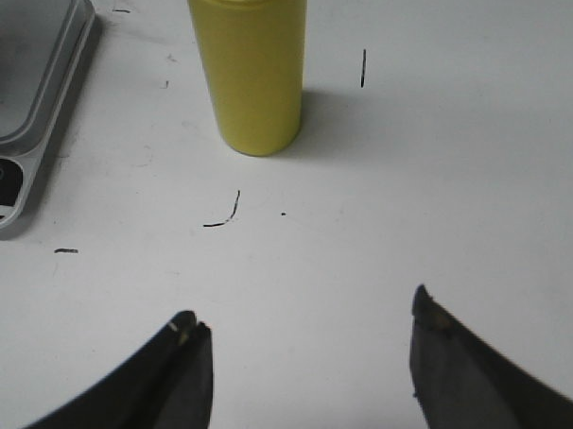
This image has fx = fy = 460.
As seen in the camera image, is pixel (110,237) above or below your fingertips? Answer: above
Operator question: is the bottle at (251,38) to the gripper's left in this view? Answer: yes
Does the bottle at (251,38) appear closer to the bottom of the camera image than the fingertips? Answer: no
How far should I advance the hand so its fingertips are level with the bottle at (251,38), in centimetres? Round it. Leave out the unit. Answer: 16
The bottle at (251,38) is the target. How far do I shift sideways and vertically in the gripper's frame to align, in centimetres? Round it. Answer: 3 to the left and 7 up
